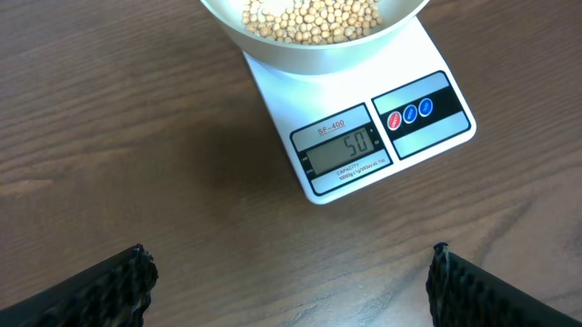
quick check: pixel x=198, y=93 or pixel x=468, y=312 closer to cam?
I'd say pixel x=468, y=312.
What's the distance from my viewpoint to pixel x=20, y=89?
274mm.
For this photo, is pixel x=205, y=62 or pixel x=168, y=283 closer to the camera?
The nearer one is pixel x=168, y=283.
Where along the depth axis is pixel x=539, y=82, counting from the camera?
Pixel x=539, y=82 sits about 262mm away.
